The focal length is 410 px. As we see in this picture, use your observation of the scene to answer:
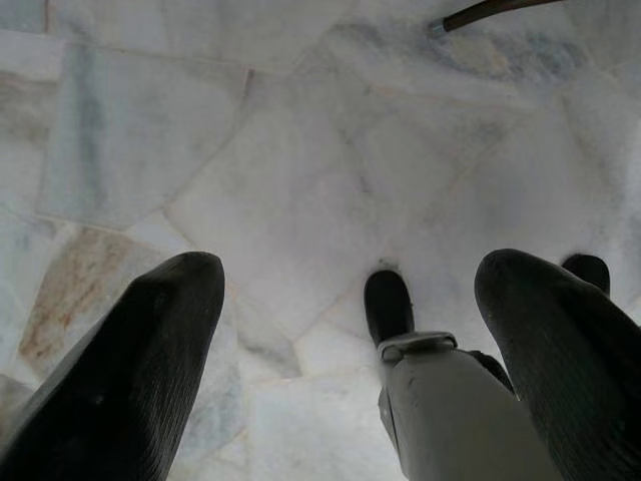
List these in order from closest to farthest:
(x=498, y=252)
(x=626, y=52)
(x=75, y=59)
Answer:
(x=498, y=252) < (x=626, y=52) < (x=75, y=59)

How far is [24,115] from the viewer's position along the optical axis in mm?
727

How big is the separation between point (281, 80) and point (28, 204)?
50.7cm

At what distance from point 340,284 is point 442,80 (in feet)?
1.21

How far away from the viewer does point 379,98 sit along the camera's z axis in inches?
26.03

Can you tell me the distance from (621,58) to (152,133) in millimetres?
767

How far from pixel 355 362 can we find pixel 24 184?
26.18 inches

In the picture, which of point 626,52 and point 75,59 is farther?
point 75,59

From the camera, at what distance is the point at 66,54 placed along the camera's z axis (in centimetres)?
71.8

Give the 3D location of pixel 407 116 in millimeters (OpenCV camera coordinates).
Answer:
(132, -204, 657)

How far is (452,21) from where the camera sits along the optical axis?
61.4 centimetres

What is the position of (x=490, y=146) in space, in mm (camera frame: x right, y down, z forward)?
(262, -152, 645)

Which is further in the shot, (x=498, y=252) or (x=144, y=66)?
(x=144, y=66)

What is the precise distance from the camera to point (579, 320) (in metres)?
0.07

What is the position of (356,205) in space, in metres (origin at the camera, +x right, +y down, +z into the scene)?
(0.050, -0.060, 0.664)

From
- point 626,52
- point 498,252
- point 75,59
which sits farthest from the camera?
point 75,59

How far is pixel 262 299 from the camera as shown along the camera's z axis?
0.68 m

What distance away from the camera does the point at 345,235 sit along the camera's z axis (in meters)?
0.67

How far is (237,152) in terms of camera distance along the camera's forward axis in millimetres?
684

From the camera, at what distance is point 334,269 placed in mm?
667

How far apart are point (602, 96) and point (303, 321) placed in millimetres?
590

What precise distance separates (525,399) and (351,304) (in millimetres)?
584

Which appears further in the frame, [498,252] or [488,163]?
[488,163]
